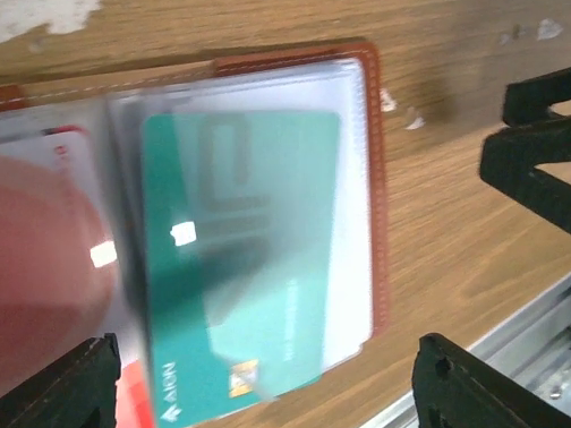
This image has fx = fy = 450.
The spot at x=254, y=133 has a depth from the camera of 11.1 centimetres.
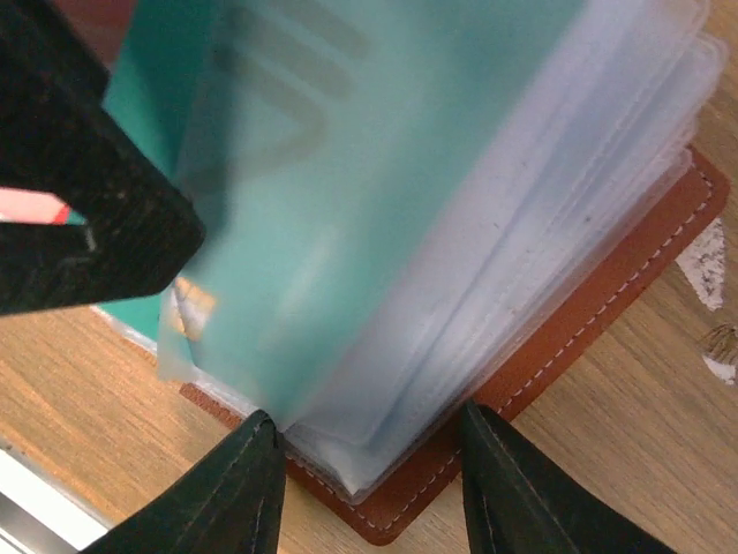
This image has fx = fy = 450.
The spot at x=650, y=474 has a depth from the camera of 9.9 centimetres.
